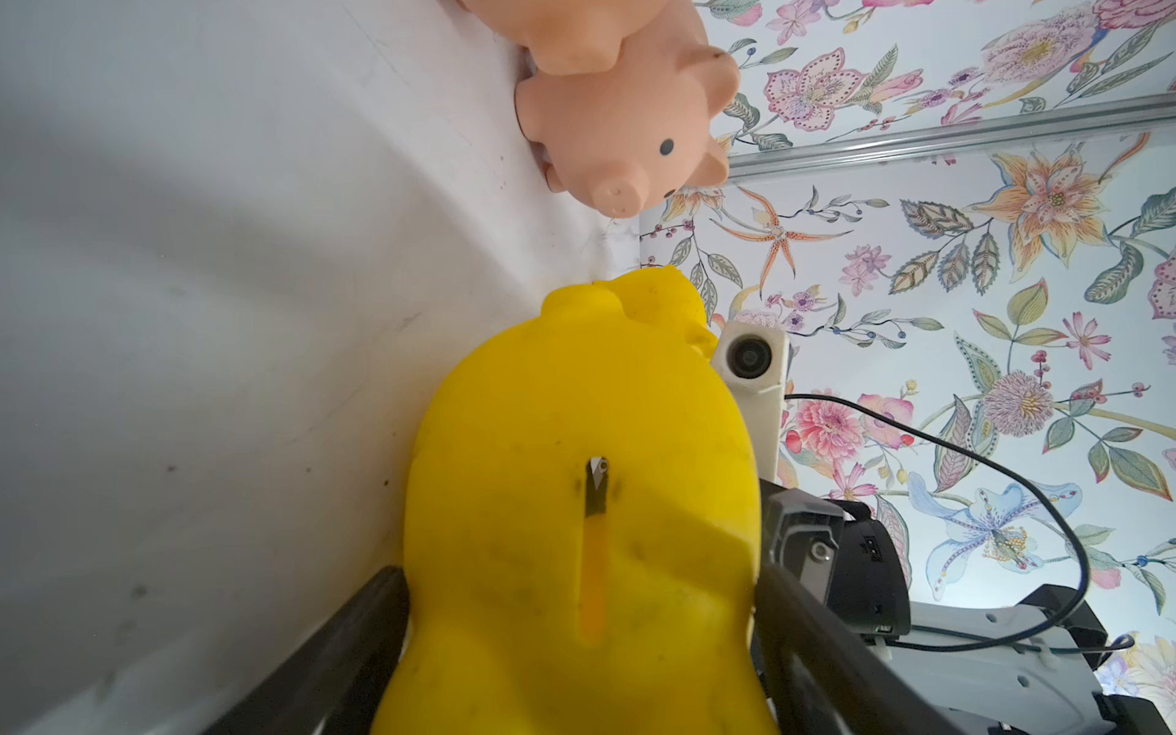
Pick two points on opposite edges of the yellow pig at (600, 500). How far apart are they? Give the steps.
Actual size ≈ 7.4 cm
Edge pixels: (405, 500), (759, 500)
Size in the image = 759 - 405 = 354 px
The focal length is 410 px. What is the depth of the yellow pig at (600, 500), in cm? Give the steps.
Depth = focal length * actual size / size in the image = 410 * 7.4 / 354 = 8.6 cm
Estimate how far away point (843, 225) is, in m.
0.788
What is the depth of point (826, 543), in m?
0.148
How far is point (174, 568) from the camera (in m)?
0.067
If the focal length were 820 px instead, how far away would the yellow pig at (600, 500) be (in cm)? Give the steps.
Depth = focal length * actual size / size in the image = 820 * 7.4 / 354 = 17.1 cm
